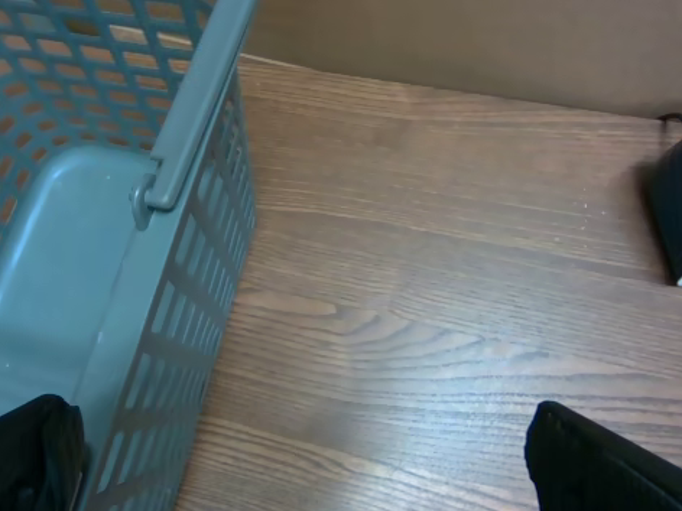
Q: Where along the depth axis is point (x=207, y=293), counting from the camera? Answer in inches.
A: 11.7 in
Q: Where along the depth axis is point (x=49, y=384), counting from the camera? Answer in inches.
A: 15.4 in
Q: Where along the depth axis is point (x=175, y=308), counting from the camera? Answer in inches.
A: 9.3 in
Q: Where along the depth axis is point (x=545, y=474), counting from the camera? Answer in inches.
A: 3.7 in
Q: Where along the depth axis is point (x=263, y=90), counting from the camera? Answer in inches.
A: 20.3 in
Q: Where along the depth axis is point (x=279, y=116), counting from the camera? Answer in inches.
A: 19.9 in
